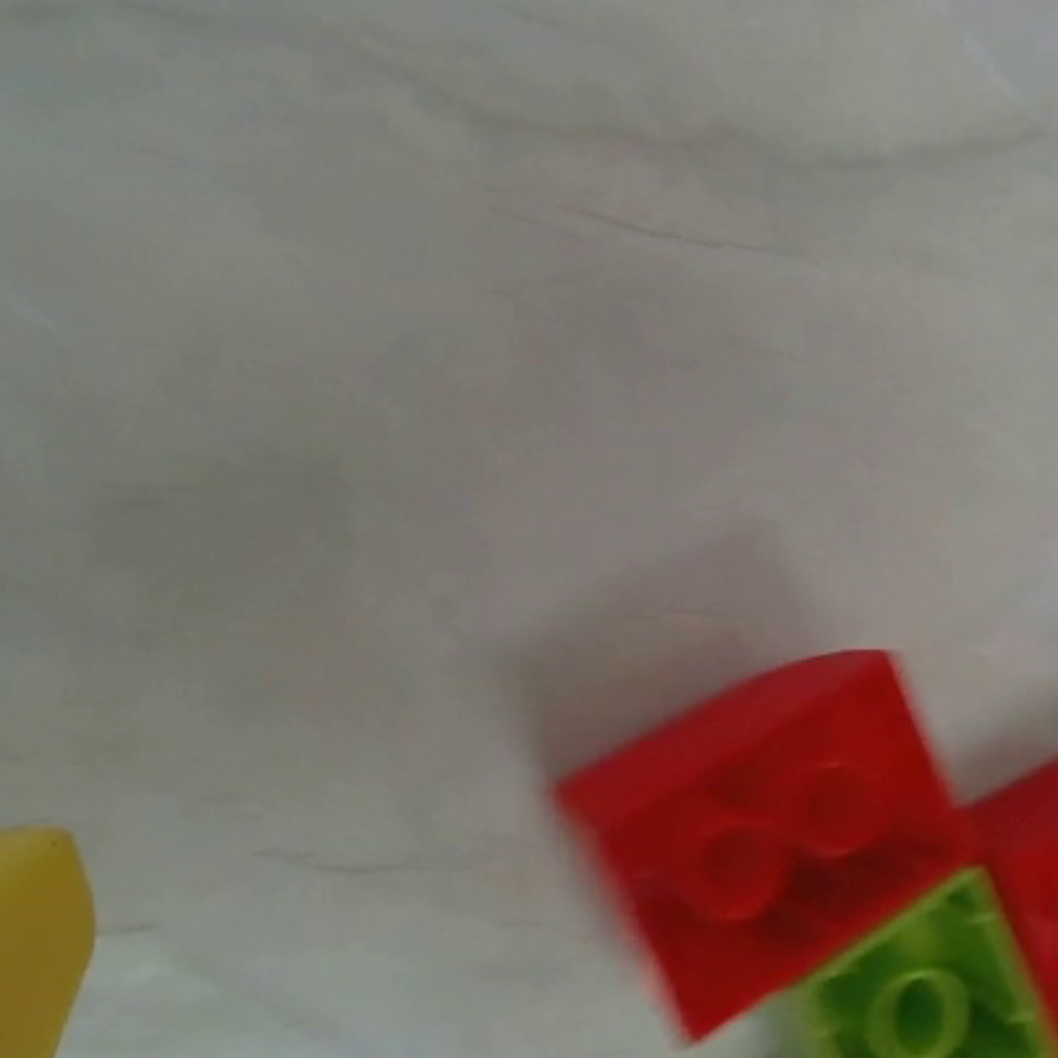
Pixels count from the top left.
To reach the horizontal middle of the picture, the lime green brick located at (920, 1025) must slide left.
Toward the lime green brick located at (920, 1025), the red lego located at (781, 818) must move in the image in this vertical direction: down.
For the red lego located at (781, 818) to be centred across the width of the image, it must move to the left.
